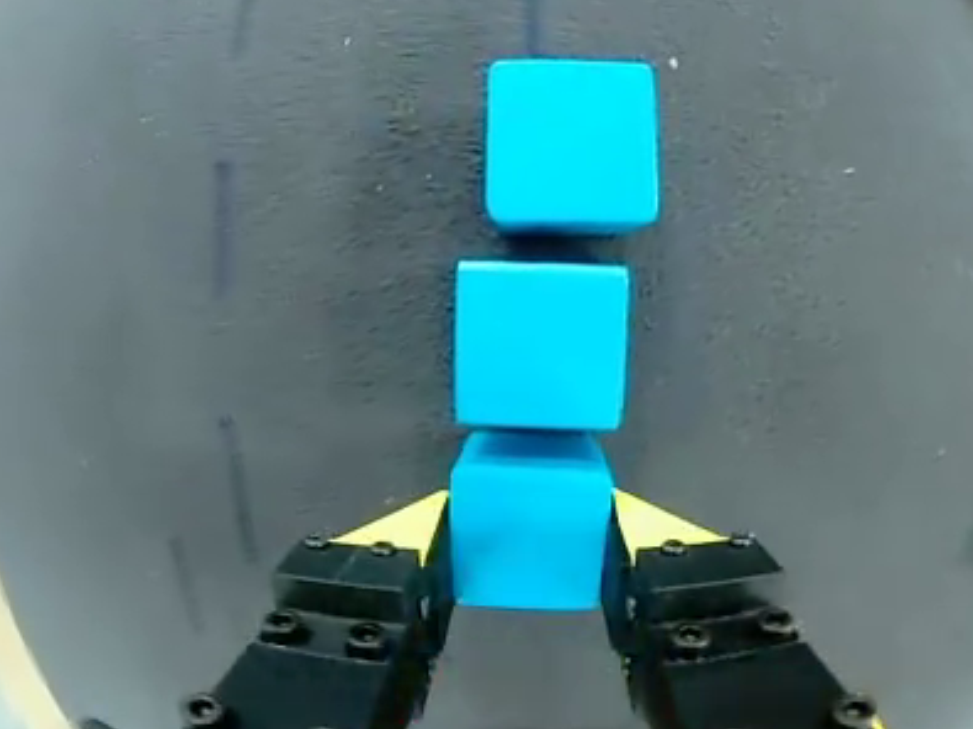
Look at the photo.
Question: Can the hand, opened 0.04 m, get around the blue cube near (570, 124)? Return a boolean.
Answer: true

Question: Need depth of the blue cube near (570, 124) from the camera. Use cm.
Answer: 8.7

